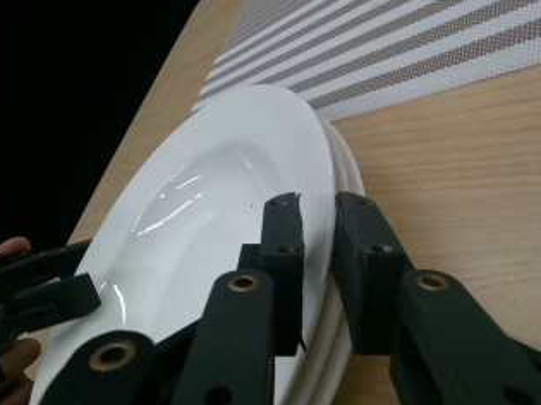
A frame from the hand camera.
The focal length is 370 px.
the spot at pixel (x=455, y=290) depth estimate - 6.6 centimeters.
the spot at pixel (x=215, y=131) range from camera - 21.1 centimeters.
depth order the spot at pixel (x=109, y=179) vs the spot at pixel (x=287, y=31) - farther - The spot at pixel (x=109, y=179).
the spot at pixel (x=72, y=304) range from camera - 21.7 centimeters.
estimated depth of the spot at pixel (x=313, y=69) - 26.8 centimeters.
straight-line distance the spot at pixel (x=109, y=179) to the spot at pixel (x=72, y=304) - 33.0 centimeters.
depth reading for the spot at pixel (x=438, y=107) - 17.1 centimeters.
